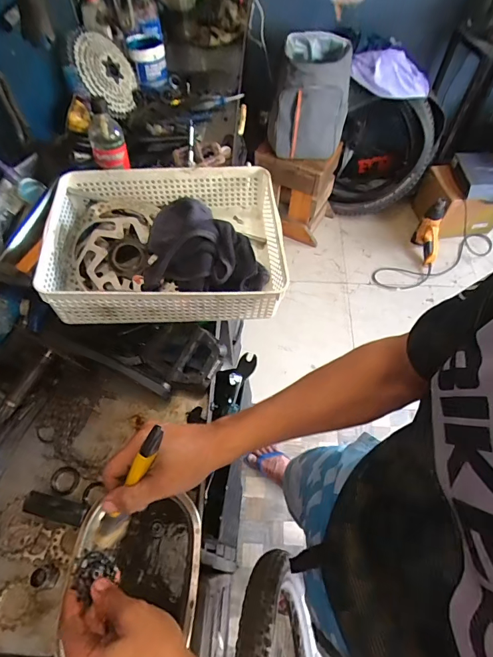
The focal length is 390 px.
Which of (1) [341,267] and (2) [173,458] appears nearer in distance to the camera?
(2) [173,458]

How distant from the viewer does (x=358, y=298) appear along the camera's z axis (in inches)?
68.00

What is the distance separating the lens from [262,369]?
61.27 inches

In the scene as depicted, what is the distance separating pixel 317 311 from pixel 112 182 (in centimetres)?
121.9

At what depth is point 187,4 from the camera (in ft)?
3.728

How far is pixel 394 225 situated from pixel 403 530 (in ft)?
5.899

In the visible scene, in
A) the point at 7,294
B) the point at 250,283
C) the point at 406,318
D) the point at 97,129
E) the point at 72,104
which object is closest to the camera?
the point at 250,283

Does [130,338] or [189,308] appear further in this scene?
[130,338]

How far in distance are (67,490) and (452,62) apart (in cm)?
203.6

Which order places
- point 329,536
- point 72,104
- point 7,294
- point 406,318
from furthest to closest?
point 406,318 → point 72,104 → point 7,294 → point 329,536

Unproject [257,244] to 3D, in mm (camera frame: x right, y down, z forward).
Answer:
(18, -138, 635)

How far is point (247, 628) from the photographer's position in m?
0.660

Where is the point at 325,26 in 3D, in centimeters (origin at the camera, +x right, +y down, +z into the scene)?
(30.2, -115.1, 147.7)

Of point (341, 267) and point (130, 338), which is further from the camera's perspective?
point (341, 267)

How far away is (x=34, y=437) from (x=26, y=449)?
19 mm

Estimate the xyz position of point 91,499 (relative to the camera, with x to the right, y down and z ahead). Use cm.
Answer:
(-20.8, 22.9, 52.0)

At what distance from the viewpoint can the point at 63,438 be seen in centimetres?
56.9

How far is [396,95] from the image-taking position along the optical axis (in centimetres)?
153.0

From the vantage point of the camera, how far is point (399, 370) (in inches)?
16.27

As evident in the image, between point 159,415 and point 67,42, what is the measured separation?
0.893 metres

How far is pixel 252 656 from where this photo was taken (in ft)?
2.046

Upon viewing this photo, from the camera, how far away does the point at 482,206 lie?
171.1 cm

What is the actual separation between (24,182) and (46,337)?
1.202ft
